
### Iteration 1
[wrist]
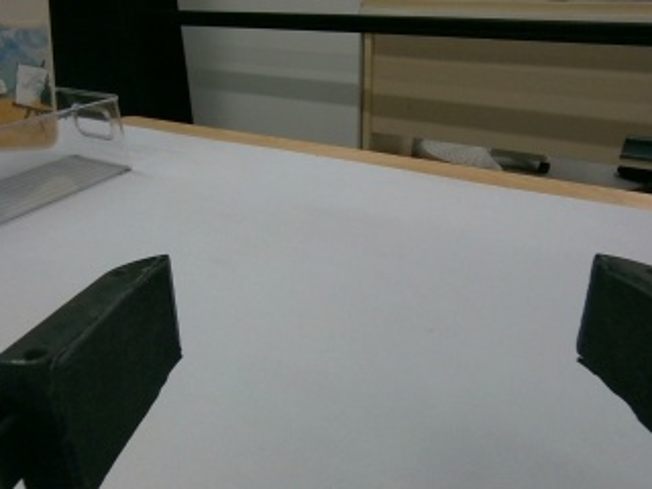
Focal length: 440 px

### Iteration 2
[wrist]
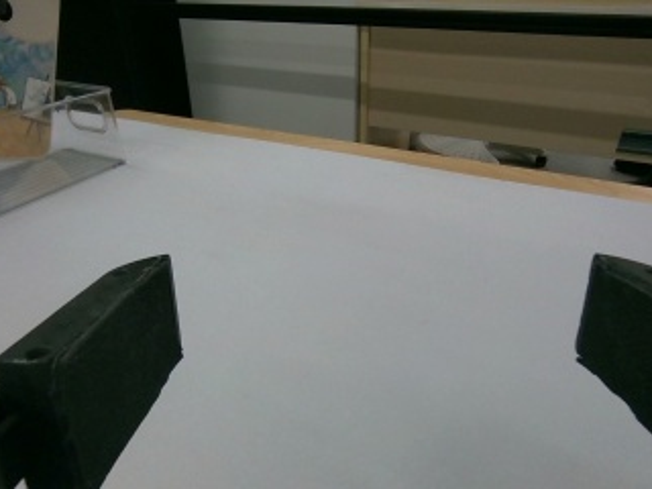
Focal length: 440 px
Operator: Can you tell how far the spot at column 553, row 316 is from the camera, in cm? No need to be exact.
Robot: 24
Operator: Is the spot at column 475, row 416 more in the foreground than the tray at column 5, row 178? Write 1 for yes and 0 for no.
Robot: 1
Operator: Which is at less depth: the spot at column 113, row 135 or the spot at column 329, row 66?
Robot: spot at column 113, row 135
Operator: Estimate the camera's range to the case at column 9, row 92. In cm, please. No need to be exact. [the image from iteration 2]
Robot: 40
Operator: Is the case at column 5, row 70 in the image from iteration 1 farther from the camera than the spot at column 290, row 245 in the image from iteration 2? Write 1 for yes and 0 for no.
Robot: 1
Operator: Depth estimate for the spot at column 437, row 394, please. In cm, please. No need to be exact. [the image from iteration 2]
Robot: 20
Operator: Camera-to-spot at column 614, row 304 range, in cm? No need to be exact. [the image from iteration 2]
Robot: 8
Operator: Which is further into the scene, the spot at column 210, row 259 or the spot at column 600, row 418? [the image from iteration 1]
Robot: spot at column 210, row 259
